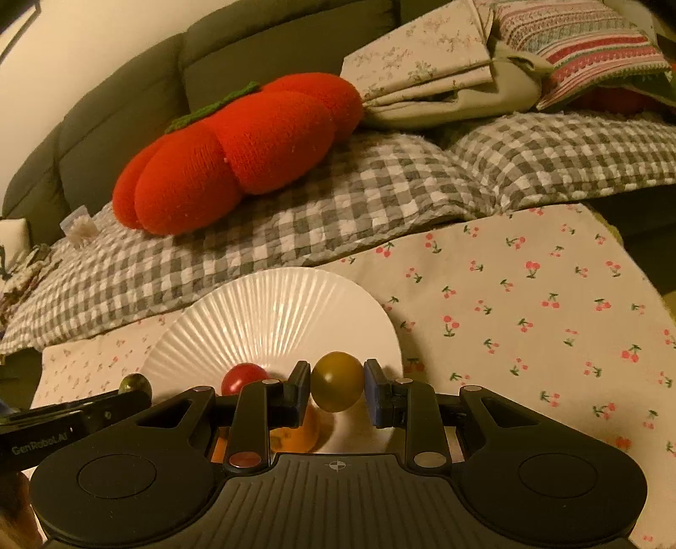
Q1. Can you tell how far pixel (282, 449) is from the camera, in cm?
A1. roughly 15.4 cm

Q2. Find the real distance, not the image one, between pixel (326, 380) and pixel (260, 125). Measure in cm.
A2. roughly 25.4 cm

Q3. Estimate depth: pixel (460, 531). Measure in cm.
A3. roughly 3.7 cm

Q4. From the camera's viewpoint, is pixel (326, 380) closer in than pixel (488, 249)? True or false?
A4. true

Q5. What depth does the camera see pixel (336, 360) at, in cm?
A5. roughly 13.3 cm

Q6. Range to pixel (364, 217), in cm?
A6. roughly 29.2 cm

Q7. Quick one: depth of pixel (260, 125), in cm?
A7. roughly 26.9 cm

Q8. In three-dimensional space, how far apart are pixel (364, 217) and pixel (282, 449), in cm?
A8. roughly 21.5 cm

